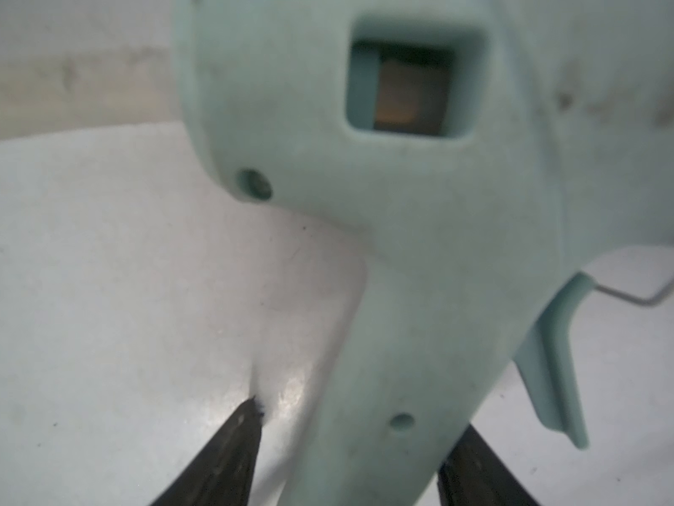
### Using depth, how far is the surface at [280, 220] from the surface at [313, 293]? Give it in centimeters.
2.2cm

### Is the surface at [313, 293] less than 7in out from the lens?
Yep

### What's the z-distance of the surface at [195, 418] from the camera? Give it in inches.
3.8in

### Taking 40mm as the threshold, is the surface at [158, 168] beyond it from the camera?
Yep

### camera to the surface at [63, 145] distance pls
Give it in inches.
2.9in

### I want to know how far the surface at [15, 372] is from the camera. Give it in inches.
3.6in

